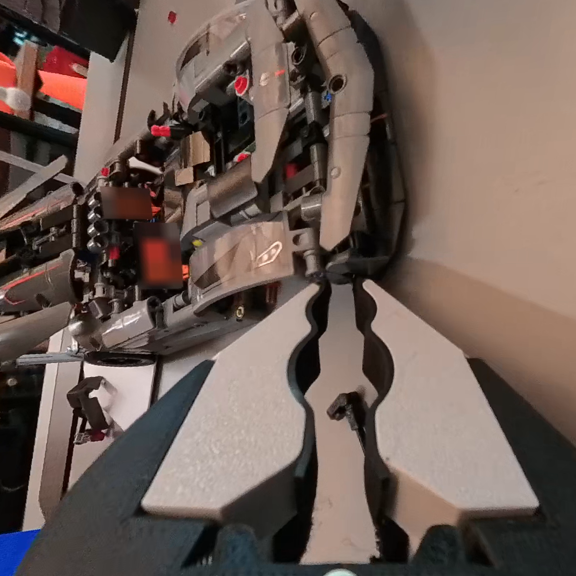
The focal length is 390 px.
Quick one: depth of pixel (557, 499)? 55 millimeters or so.
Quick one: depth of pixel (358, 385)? 150 millimeters or so.
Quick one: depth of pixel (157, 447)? 75 millimeters or so.
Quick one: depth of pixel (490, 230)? 118 millimeters or so.
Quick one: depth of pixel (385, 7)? 170 millimeters or so.
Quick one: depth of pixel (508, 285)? 110 millimeters or so.
